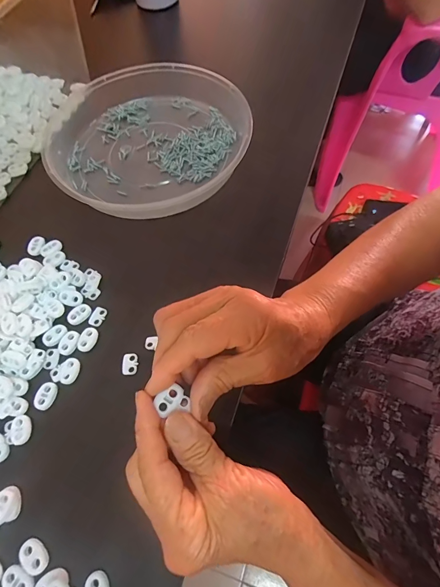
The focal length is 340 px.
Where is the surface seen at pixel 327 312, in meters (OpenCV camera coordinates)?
(0.077, 0.014, 0.245)

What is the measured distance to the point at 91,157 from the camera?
1.392 feet

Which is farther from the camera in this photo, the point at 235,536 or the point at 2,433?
the point at 2,433

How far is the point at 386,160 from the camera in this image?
1.534 m

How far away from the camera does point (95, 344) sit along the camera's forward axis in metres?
0.312

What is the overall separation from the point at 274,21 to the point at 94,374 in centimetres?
63.2

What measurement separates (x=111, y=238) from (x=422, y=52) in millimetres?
923

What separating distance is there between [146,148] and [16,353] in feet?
0.920

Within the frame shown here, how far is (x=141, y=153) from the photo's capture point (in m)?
0.427

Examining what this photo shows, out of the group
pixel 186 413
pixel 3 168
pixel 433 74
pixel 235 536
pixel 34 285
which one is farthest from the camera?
pixel 433 74

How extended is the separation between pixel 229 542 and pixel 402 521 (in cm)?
18.9

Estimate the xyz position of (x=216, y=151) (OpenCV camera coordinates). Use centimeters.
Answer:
(-0.4, -17.1, 41.5)

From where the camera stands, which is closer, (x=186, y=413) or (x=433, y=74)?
(x=186, y=413)

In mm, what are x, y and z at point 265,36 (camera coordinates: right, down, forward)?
(79, -446, 599)

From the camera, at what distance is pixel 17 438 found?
0.899 ft

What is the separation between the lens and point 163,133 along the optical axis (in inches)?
17.12

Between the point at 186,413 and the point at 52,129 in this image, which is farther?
the point at 52,129

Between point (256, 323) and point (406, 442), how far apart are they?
0.620 feet

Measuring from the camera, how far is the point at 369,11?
3.204 feet

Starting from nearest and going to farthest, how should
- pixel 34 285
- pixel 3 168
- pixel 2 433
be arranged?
1. pixel 2 433
2. pixel 34 285
3. pixel 3 168

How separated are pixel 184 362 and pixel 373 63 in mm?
1093

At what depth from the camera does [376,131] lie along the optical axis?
1509 millimetres

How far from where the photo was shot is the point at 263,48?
0.614m
